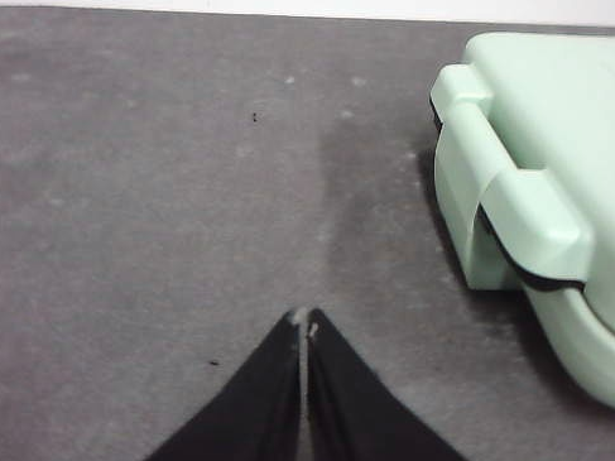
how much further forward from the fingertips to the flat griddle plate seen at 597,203 Approximately 9.9 cm.
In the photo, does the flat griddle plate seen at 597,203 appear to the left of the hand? No.
